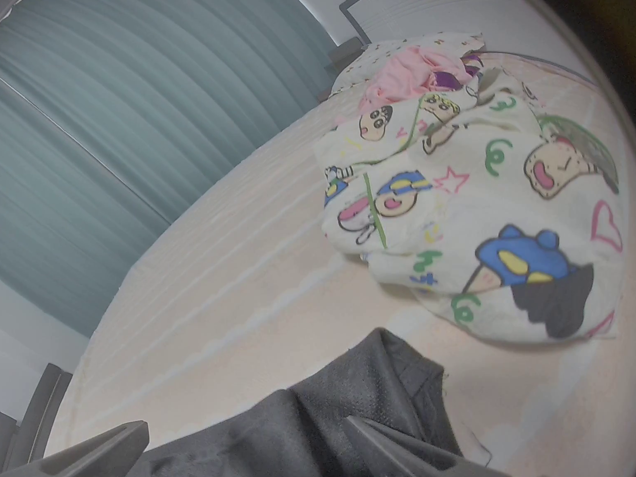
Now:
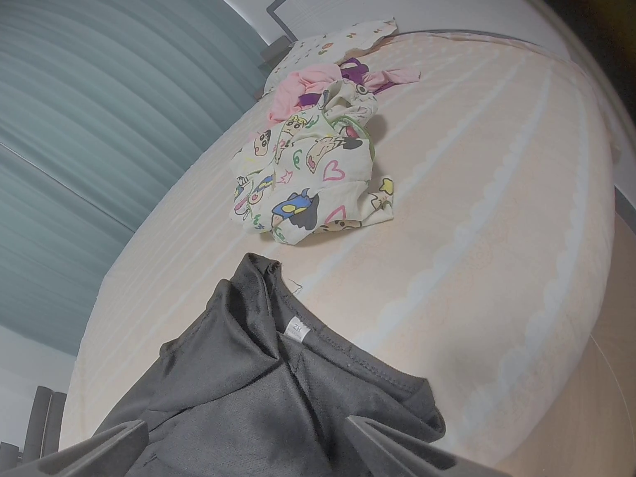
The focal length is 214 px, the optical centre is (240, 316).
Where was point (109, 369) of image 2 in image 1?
[101, 397]
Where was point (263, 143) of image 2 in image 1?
[377, 122]
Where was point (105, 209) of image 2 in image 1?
[143, 196]
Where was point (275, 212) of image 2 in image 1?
[486, 261]
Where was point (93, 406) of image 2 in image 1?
[79, 431]
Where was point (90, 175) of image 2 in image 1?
[133, 158]
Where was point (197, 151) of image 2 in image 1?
[250, 149]
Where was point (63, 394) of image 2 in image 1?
[70, 376]
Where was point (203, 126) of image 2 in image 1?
[261, 123]
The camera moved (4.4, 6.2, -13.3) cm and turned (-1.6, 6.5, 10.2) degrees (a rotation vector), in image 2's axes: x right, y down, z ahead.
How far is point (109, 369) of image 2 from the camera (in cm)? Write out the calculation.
In image 1: (101, 397)
Lens distortion: too large to triangulate
Depth ≈ 45.0 cm
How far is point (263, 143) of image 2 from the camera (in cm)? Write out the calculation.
In image 1: (377, 122)
Lens distortion: too large to triangulate
Depth ≈ 27.6 cm
